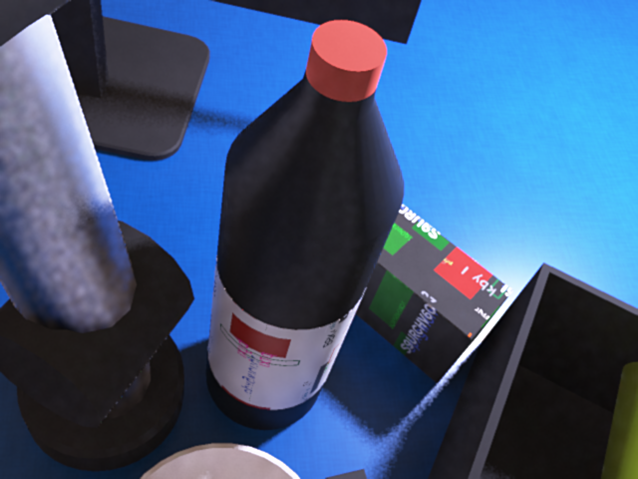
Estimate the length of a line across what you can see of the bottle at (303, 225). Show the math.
Actual span ≈ 8.4 cm
Edge pixels: (222, 190), (378, 258)
Apparent span = √((378 − 222)² + (258 − 190)²) = 170 px
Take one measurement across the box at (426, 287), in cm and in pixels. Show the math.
Actual span ≈ 9.3 cm
Edge pixels: (387, 339), (457, 248)
Apparent span = √((457 − 387)² + (339 − 248)²) = 115 px
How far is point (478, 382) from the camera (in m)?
0.487
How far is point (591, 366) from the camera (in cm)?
52.1
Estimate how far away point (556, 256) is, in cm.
63.7
